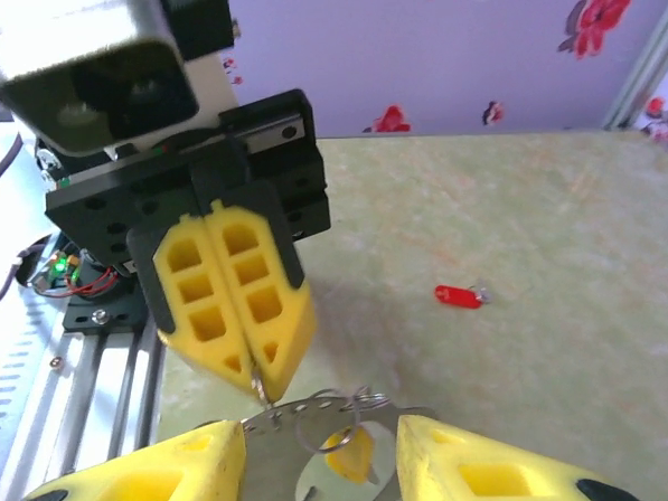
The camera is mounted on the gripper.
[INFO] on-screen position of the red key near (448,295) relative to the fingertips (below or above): above
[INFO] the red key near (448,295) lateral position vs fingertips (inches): right by 5
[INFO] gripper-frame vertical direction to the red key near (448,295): down
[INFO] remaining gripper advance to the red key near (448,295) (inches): 12
